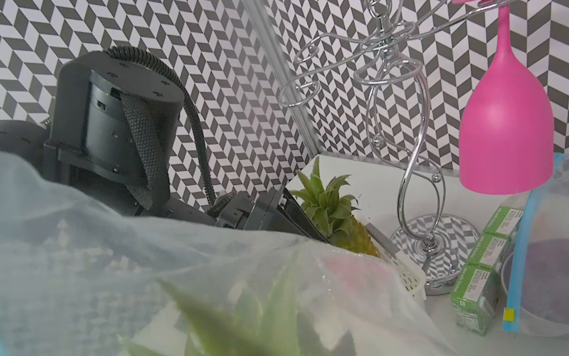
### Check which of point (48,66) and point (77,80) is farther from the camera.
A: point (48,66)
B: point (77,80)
A

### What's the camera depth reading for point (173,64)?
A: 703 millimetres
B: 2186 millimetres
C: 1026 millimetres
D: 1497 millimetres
A

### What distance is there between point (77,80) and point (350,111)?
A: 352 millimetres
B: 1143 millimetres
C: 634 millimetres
C

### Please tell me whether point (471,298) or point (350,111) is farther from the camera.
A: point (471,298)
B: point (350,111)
B

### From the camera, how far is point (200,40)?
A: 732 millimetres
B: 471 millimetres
A

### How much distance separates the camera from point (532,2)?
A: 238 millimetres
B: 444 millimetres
B

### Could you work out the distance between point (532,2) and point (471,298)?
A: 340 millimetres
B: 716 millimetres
A

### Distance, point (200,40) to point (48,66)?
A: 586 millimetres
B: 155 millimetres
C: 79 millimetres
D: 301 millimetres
D

